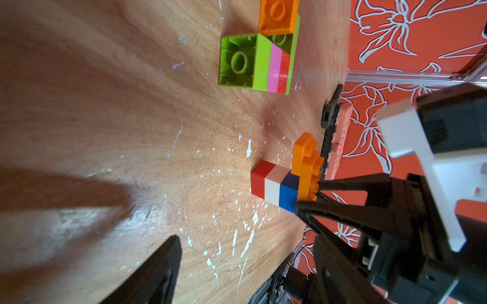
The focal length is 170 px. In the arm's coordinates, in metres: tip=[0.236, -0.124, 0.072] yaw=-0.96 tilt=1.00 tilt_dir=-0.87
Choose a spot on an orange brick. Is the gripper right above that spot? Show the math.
Orange brick: at (306, 163)
Where the gripper would land: (179, 203)
Error right in the picture ~ 0.091 m
Error up in the picture ~ 0.010 m
Picture right, in the arm's axes = (cos(yaw), sin(yaw)) = (cos(-0.96), sin(-0.96)) = (0.574, -0.819)
Picture up, in the arm's axes = (-sin(yaw), cos(yaw)) = (0.819, 0.574)
Move = error right * picture right + error up * picture up = 0.091 * (0.574, -0.819) + 0.010 * (0.819, 0.574) = (0.060, -0.069) m
Goal = tip + move = (0.236, -0.124) + (0.060, -0.069) = (0.296, -0.193) m
Distance to move = sqrt(0.060**2 + (-0.069)**2) = 0.091 m
Lined up (within 0.02 m)? 0.091 >= 0.02, so no
